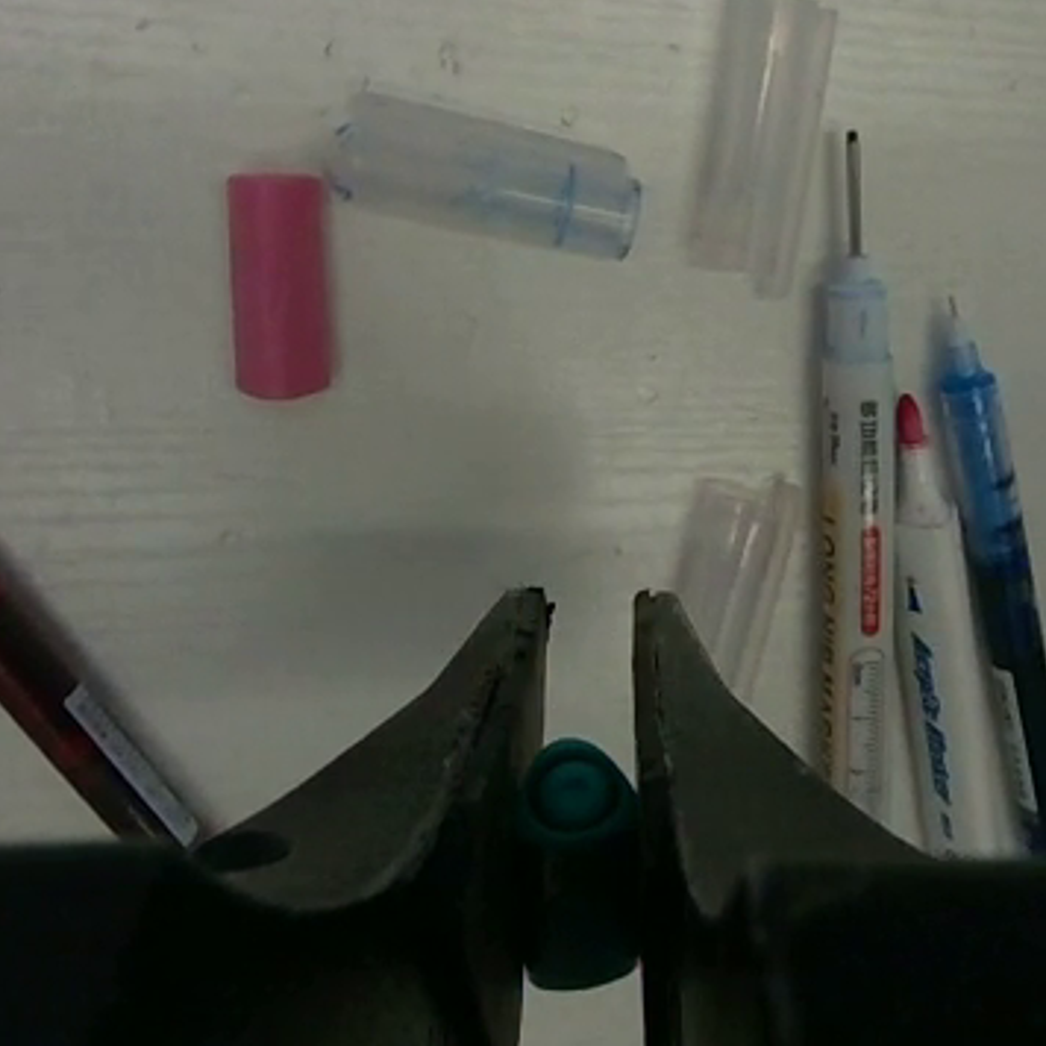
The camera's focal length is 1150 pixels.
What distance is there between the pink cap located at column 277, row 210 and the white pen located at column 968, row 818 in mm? ~151 mm.
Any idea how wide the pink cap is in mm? ~12 mm.
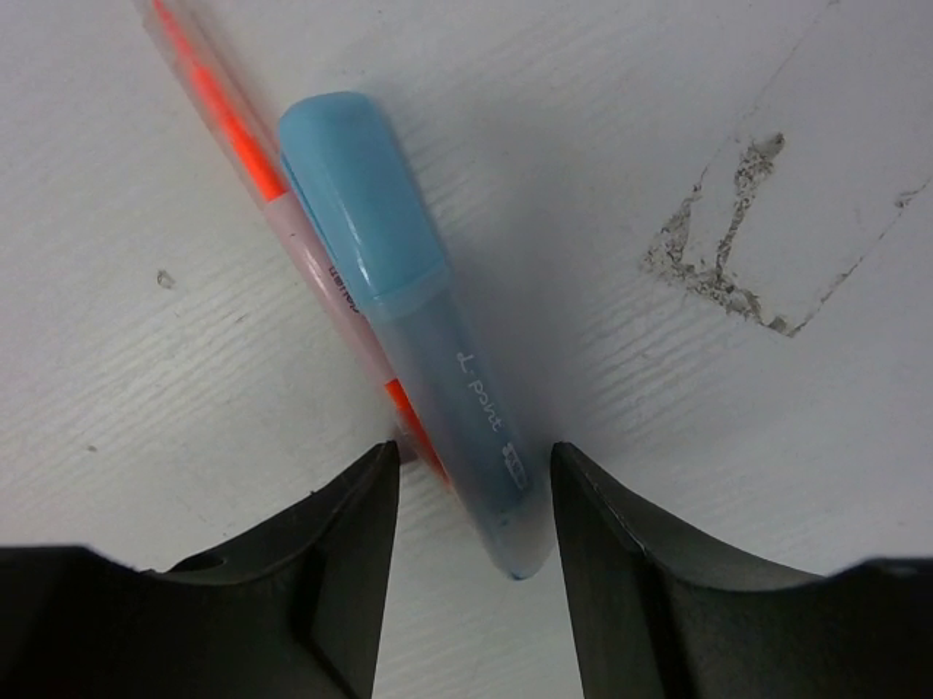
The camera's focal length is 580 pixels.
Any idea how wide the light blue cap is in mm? ~23 mm.
